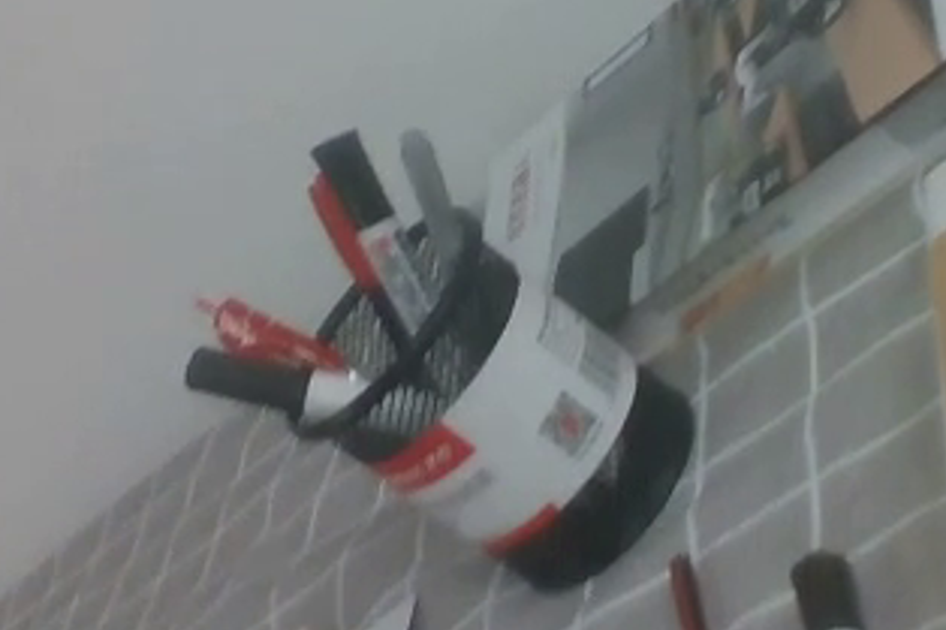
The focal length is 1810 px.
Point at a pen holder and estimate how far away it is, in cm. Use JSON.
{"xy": [507, 420], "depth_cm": 53.7}
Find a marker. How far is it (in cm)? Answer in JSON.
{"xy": [823, 577], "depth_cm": 45.1}
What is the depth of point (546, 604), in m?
0.576
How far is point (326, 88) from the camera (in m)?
0.863
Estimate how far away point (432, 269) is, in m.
0.556
